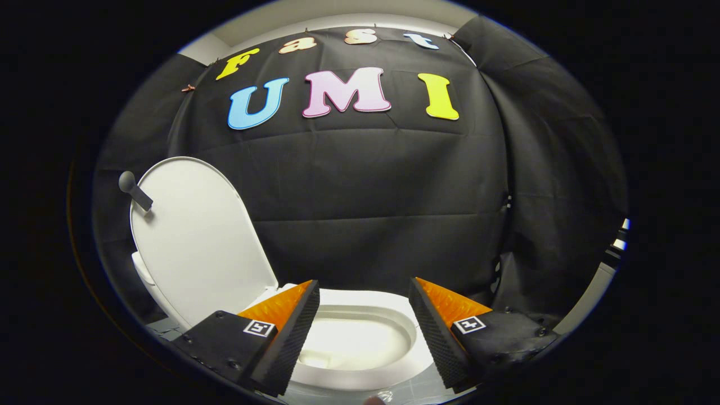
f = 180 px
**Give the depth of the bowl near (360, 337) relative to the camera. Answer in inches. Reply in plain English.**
The estimated depth of the bowl near (360, 337) from the camera is 14.4 in.

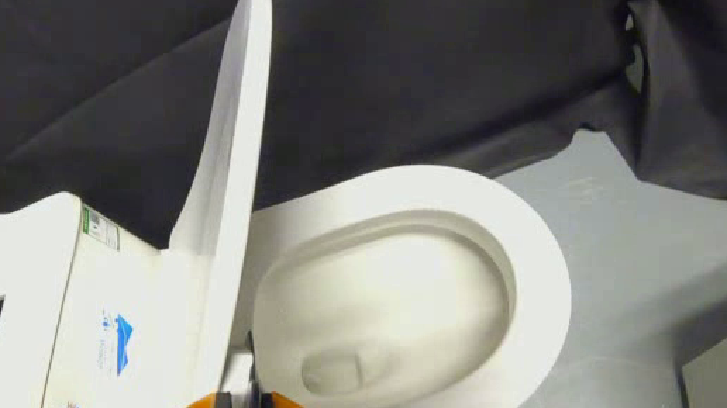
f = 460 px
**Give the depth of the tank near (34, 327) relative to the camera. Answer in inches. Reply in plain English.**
The estimated depth of the tank near (34, 327) from the camera is 13.8 in.

